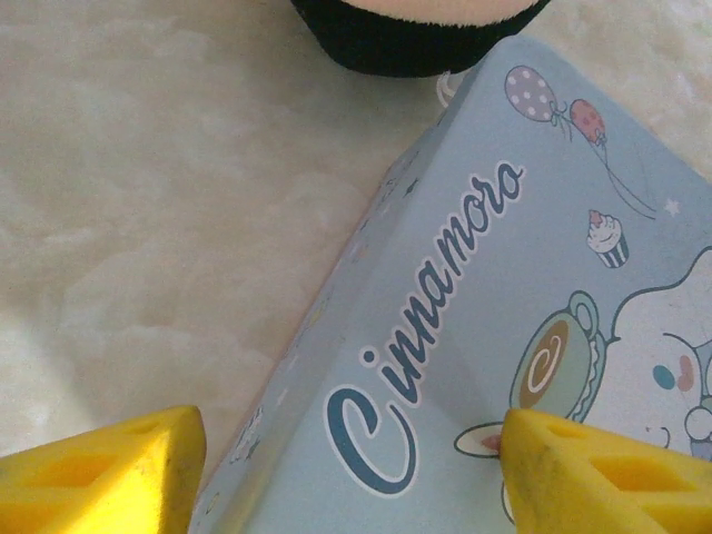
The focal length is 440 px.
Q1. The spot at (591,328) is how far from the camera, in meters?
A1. 0.109 meters

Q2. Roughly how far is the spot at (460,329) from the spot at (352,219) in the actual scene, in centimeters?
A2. 9.0 centimeters

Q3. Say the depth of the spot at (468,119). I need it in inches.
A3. 4.3 inches

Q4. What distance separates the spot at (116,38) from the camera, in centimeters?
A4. 16.1 centimeters

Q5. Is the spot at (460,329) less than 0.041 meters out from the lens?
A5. No

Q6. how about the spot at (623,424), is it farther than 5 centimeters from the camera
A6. Yes

